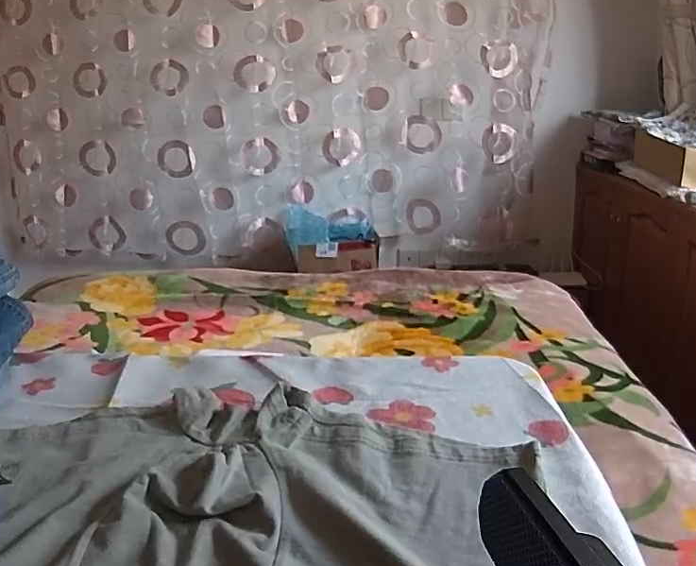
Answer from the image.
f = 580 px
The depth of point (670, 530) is 0.6 m.
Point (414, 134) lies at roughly 2.1 m from the camera.
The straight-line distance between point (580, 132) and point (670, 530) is 1.8 m.
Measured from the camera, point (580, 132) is 2.0 m away.
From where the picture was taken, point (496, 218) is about 2.1 m away.
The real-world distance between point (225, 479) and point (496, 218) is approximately 2.0 m.
